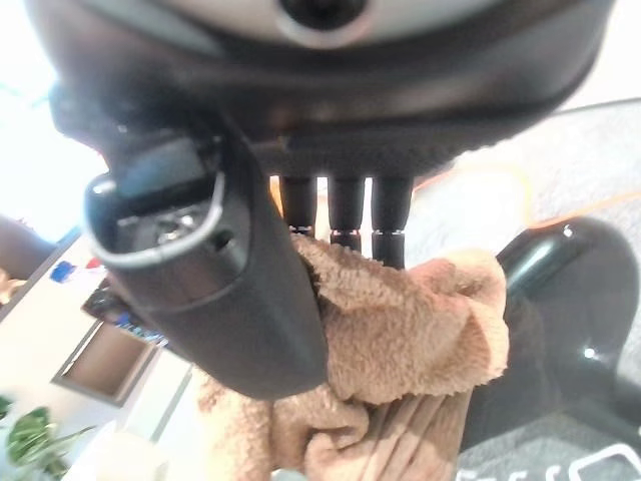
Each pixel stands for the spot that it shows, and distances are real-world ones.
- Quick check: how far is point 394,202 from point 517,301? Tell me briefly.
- That's roughly 12.5 centimeters.
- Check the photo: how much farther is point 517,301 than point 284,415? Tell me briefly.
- by 8.5 centimeters
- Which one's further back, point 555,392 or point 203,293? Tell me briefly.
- Looks like point 555,392.
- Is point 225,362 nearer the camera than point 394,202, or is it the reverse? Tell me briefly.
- It looks like point 225,362 is nearer.
